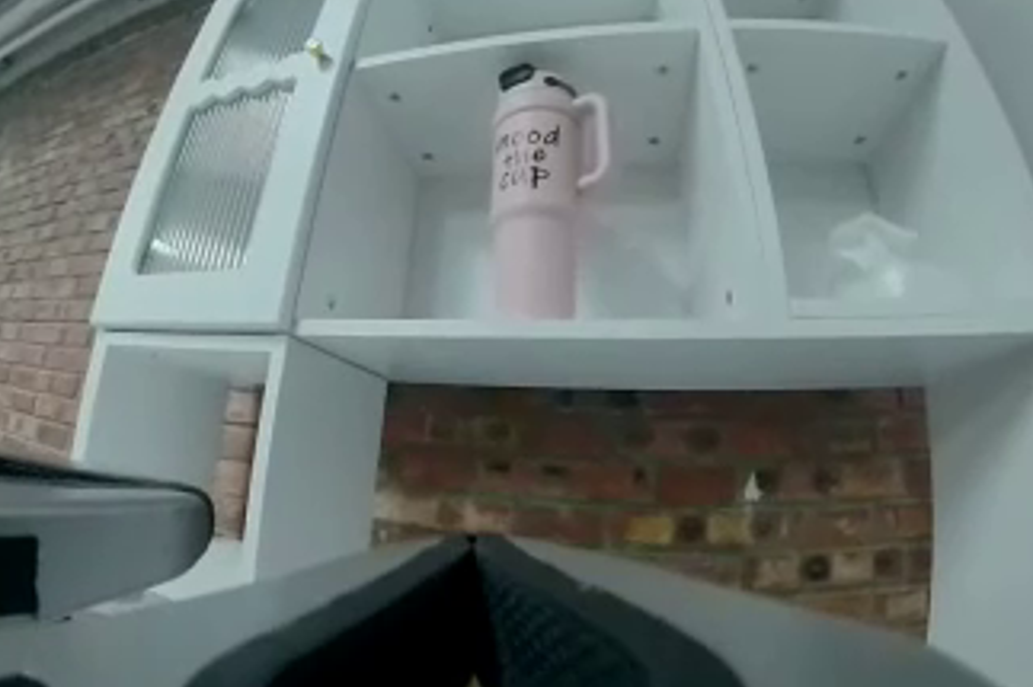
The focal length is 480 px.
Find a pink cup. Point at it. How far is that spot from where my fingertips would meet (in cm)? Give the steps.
Where the fingertips would meet: at (440, 531), depth ≈ 10.7 cm
Pink cup: at (535, 193), depth ≈ 40.6 cm
Ahead = object depth − fingertip depth = 40.6 − 10.7 = 29.9 cm
Right of the fingertips ≈ 6.3 cm
Down from the fingertips ≈ -14.9 cm
Straight-line distance = √(ahead² + right² + down²) = √(29.9² + 6.3² + (-14.9)²) = 34.0 cm
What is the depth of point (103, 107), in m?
1.223
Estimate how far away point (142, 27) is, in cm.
135.3
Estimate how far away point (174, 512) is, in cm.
11.2
